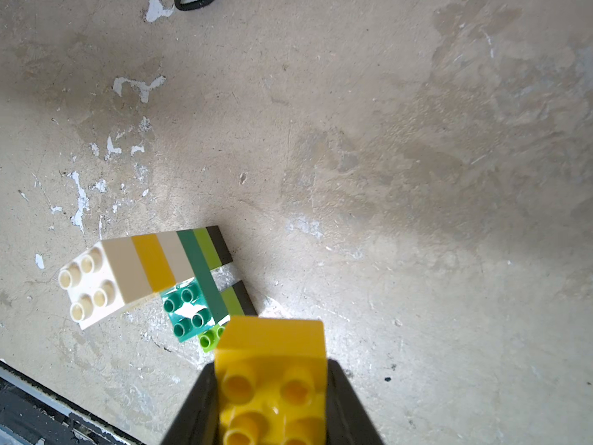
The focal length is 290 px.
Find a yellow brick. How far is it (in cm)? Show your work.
Location: (270, 352)
Edges: (218, 388), (325, 391)
Size in the image = √((325 - 218)² + (391 - 388)²) = 107 px
Physical size ≈ 2.9 cm
Depth = focal length × physical size / size in the image = 290 × 2.9 / 107 = 7.9 cm
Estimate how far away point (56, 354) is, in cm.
31.2
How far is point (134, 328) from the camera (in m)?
0.277
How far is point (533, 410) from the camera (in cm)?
17.9
